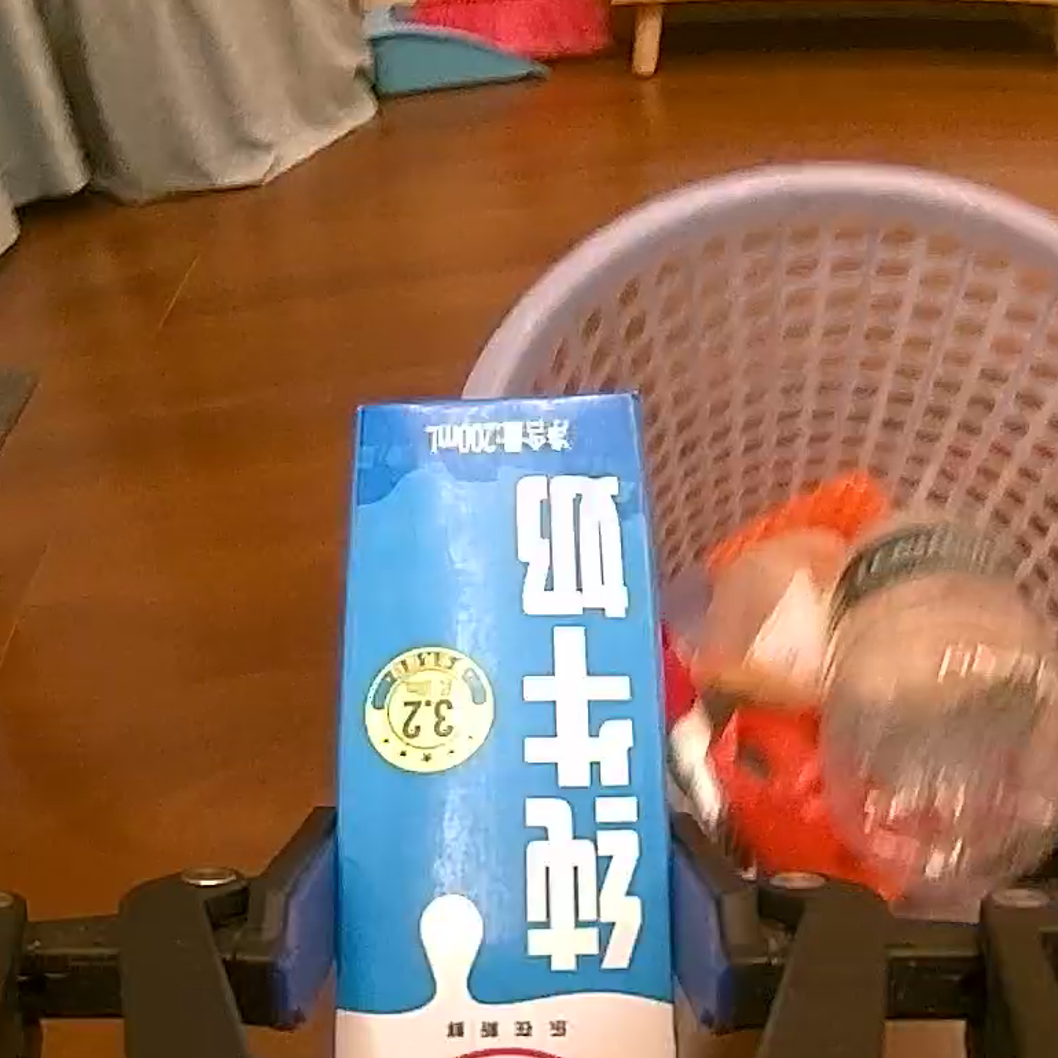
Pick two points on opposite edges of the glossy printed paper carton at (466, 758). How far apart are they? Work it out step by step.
True size ≈ 4.4 cm
Opposite edges: (336, 761), (663, 754)
Size in the image = sqrt((663 - 336)^2 + (761 - 754)^2) = 327 px
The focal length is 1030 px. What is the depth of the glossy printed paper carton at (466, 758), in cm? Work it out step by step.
Distance = focal length * true size / size in the image = 1030 * 4.4 / 327 = 13.9 cm
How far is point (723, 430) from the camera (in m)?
0.369
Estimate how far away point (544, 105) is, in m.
1.177
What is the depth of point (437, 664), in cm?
14.0
